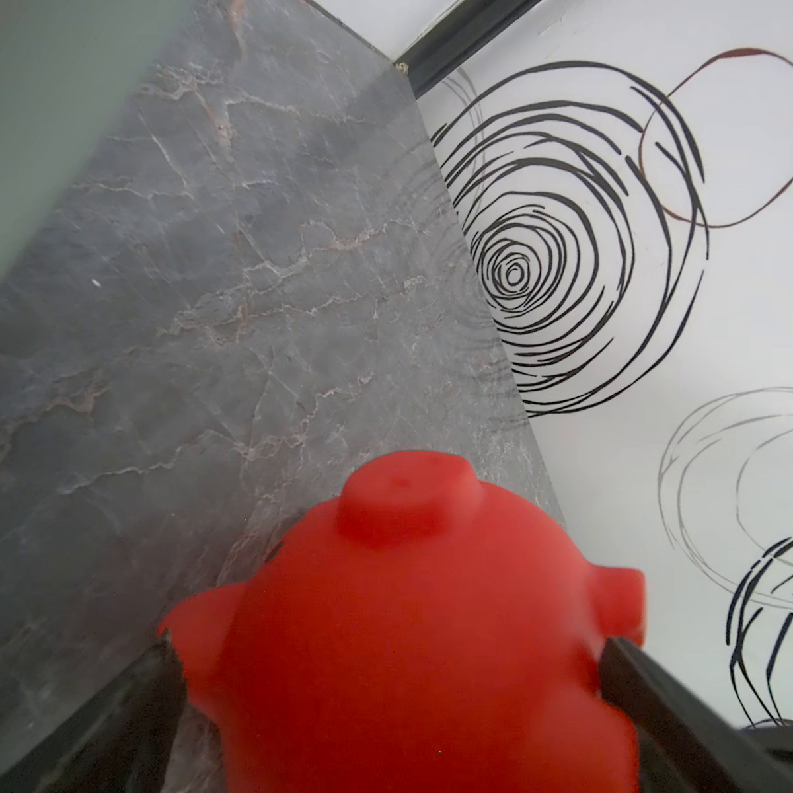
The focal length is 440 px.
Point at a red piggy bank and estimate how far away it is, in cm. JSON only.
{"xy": [397, 665], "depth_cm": 7.8}
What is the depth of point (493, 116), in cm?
44.4
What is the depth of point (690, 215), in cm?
38.5
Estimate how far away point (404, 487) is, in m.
0.10
